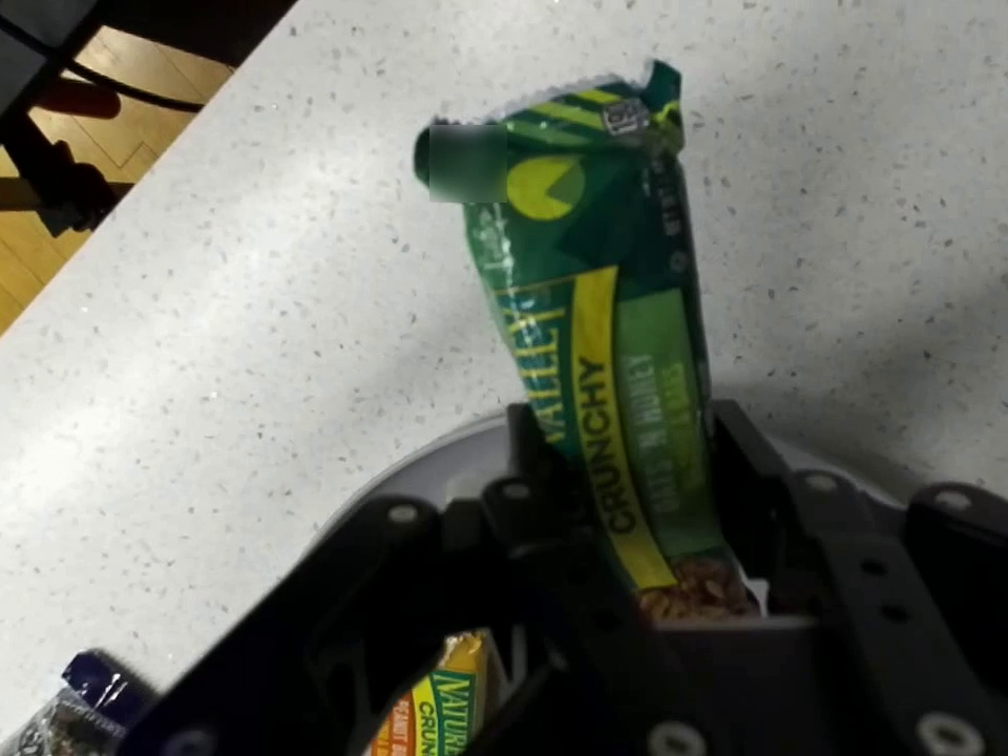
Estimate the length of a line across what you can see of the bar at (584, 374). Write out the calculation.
Real size ≈ 8.4 cm
Endpoints: (544, 101), (610, 546)
Apparent size = √((610 - 544)² + (546 - 101)²) = 450 px
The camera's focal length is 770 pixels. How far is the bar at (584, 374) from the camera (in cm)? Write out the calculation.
Depth = focal length · real size / apparent size = 770 · 8.4 / 450 = 14.4 cm
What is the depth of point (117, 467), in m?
0.289
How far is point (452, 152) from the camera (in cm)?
13.0
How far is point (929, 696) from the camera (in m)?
0.073
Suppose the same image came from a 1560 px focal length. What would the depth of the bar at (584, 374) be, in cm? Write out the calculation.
Depth = focal length · real size / apparent size = 1560 · 8.4 / 450 = 29.1 cm
